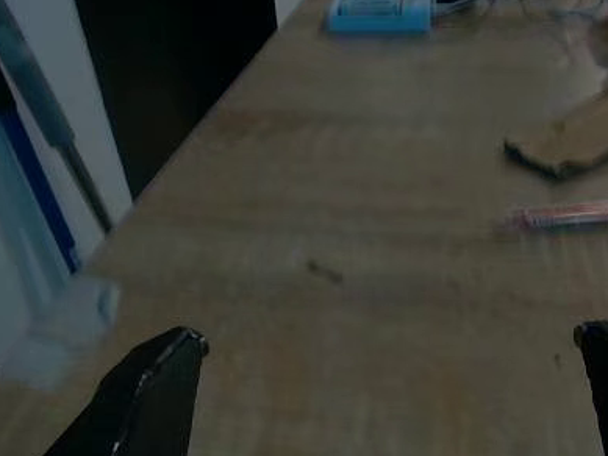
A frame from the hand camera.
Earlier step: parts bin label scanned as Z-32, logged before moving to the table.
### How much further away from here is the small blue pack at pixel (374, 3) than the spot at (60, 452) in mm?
The small blue pack at pixel (374, 3) is farther by 451 mm.

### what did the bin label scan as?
Z-32

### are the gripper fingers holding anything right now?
No, nothing between them

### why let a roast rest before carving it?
Resting helps the meat hold onto its juices when it's cut.

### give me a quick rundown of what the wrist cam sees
A dim, slightly blurry view across a tabletop, with two dark gripper fingers at the bottom corners. There's a light blue item at the far edge, and a brown piece with a dark rim and a thin pinkish stick-like item on the right. Some long, thin blue and grey items are along the left side.

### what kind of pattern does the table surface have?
Wood grain

